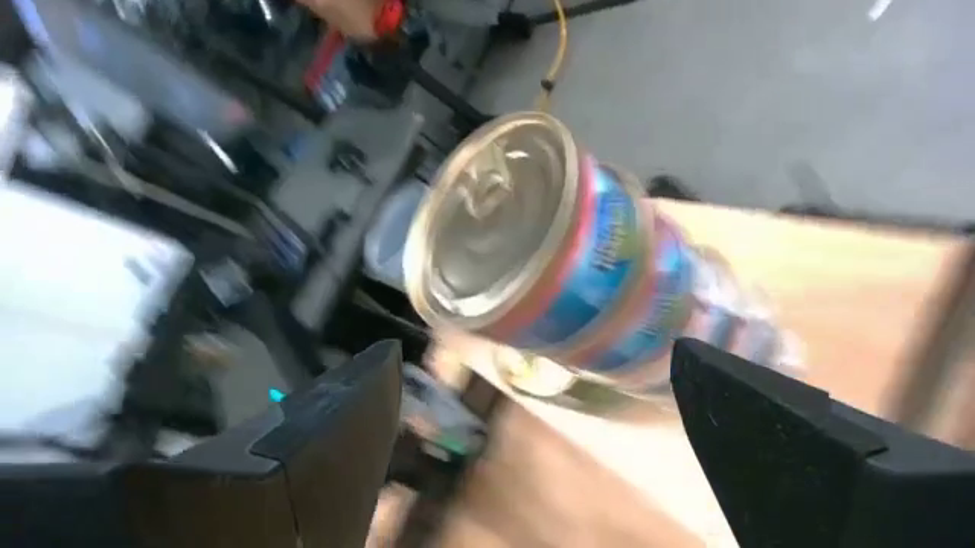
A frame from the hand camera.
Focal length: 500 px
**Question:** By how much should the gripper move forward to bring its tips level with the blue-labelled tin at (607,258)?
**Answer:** 6.9 centimetres or so.

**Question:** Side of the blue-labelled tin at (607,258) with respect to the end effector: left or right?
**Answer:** The blue-labelled tin at (607,258)? right.

